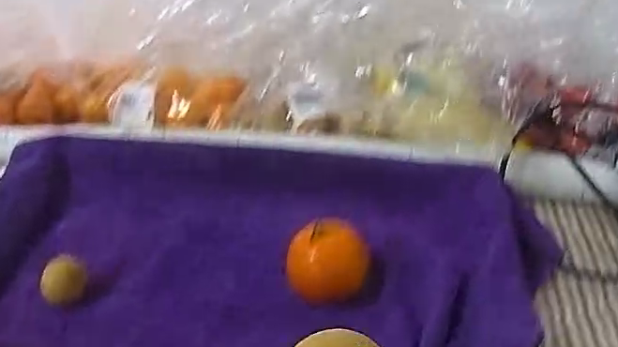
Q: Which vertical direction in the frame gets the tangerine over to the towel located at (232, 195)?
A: up
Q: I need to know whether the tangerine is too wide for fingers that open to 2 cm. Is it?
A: yep
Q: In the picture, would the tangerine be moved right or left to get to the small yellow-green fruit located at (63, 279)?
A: left
